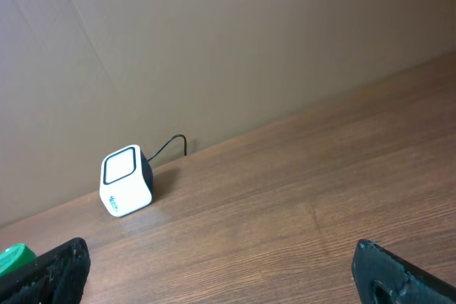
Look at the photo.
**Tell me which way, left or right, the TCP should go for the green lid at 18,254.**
left

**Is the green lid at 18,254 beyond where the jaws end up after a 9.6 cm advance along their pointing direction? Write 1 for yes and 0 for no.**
1

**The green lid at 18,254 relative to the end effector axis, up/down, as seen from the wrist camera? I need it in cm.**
down: 21.5 cm

